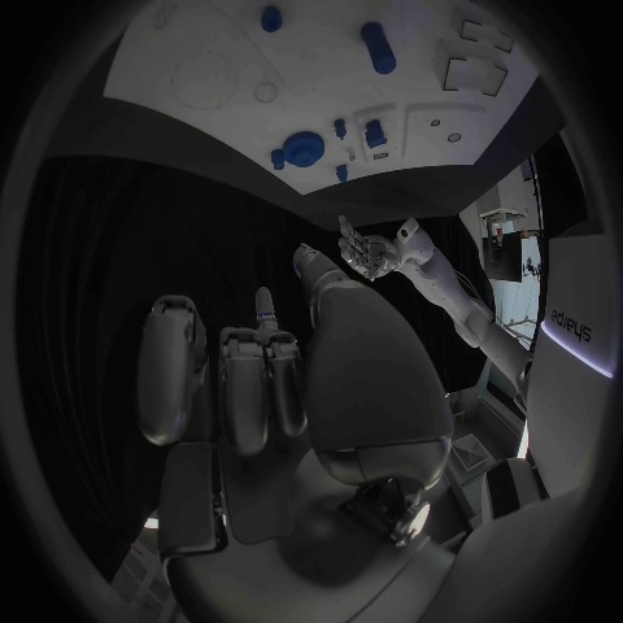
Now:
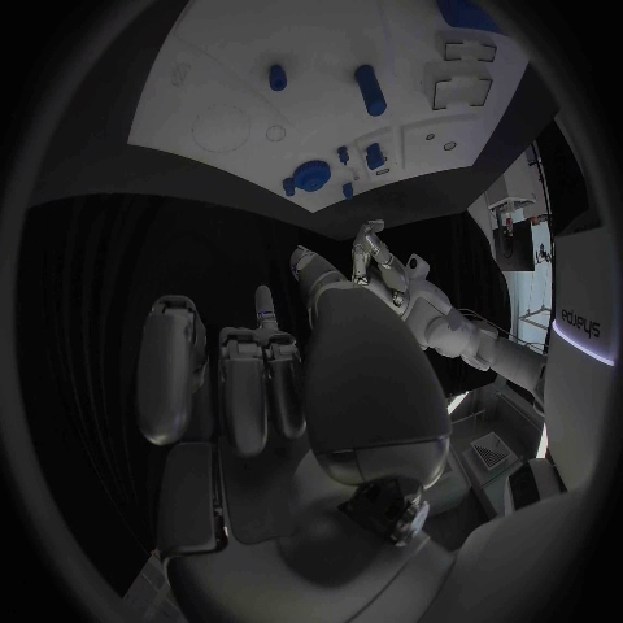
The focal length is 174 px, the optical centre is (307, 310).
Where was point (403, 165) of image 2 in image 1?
[403, 152]
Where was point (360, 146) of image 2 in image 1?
[359, 121]
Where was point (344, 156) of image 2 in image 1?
[341, 130]
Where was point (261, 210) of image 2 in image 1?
[246, 186]
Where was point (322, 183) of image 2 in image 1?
[314, 160]
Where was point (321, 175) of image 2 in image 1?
[313, 150]
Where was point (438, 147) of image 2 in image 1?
[442, 136]
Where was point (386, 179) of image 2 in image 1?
[383, 166]
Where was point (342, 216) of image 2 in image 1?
[332, 203]
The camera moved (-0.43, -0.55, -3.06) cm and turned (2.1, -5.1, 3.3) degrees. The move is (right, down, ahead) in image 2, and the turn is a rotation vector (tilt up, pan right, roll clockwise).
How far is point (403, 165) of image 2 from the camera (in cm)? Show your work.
Same point in image 1: (403, 152)
Lens distortion: too large to triangulate
Depth: about 24.5 cm
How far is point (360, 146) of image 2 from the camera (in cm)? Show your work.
Same point in image 1: (359, 121)
Lens distortion: too large to triangulate
Depth: about 19.5 cm
